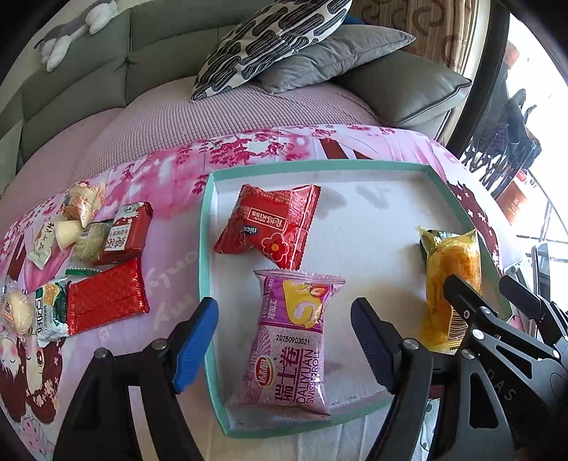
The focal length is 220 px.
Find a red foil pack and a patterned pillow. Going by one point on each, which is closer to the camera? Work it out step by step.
Red foil pack: at (273, 221), depth ≈ 15.7 cm
Patterned pillow: at (241, 61), depth ≈ 31.7 cm
Depths: 15.7 < 31.7
Closer: red foil pack
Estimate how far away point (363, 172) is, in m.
0.244
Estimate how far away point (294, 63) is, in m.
0.347
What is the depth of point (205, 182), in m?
0.244
